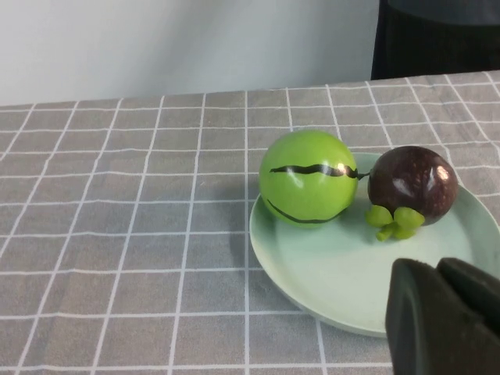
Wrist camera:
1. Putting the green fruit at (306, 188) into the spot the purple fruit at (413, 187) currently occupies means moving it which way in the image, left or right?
right
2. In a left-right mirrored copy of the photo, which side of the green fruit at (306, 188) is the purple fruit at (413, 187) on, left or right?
left
